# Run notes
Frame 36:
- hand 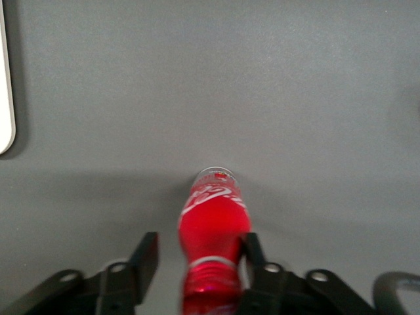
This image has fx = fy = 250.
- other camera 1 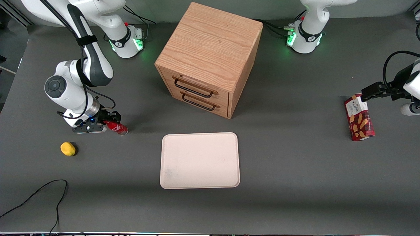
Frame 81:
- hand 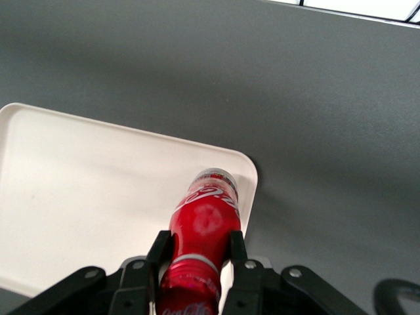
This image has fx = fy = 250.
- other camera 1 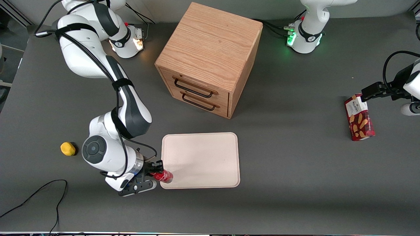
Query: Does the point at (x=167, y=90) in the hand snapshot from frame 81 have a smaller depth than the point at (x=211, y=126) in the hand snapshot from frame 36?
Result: No
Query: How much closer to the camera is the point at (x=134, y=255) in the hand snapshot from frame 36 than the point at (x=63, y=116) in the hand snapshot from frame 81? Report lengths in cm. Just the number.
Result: 22.5
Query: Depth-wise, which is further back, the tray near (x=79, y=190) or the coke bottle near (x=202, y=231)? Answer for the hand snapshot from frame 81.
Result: tray
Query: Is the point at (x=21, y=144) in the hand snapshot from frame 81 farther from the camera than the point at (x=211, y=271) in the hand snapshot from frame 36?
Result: Yes
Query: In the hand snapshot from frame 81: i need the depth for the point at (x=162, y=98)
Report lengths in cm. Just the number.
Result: 32.9
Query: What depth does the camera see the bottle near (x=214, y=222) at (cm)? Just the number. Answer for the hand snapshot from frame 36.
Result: 14.8
